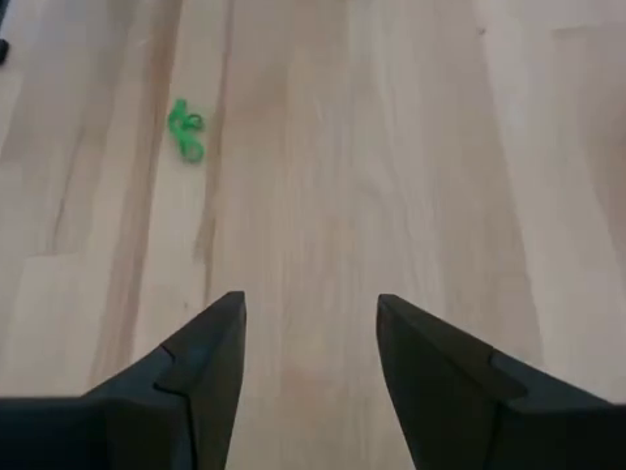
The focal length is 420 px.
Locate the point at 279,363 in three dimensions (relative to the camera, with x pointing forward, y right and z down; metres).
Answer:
(0.243, -0.020, 0.074)

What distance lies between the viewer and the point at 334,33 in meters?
0.328

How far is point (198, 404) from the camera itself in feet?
0.199

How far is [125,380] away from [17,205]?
1.036 ft

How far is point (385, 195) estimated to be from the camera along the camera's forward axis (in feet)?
0.900

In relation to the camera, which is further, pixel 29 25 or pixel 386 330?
pixel 29 25

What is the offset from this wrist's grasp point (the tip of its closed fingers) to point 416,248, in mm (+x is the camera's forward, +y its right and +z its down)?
(150, 60, -11)

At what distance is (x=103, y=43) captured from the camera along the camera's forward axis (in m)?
0.353

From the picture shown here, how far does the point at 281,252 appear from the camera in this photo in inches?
10.52

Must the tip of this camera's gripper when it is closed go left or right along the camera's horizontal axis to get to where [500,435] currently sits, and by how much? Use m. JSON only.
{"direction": "right", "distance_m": 0.025}

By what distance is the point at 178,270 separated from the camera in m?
0.270

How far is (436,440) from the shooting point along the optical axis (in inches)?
3.09

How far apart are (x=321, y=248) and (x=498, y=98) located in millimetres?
156

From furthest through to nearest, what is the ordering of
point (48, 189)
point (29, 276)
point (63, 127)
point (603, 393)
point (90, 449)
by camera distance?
1. point (63, 127)
2. point (48, 189)
3. point (29, 276)
4. point (603, 393)
5. point (90, 449)

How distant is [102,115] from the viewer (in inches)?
12.75

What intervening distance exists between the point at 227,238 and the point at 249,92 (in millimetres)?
118

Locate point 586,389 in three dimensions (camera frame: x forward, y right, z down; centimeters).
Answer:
(22.5, 13.8, 7.8)

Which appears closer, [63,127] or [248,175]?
[248,175]

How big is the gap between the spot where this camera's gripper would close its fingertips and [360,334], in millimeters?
143

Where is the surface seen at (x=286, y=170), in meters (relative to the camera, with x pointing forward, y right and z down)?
(0.288, -0.019, -0.044)

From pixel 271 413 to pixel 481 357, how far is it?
0.185 meters

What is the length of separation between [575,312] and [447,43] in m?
0.199

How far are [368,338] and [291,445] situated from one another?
0.071m

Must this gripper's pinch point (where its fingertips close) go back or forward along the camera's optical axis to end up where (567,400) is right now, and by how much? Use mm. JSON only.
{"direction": "back", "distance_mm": 47}

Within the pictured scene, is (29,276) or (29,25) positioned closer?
(29,276)

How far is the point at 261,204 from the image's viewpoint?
281 mm

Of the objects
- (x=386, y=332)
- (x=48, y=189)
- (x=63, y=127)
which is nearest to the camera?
(x=386, y=332)
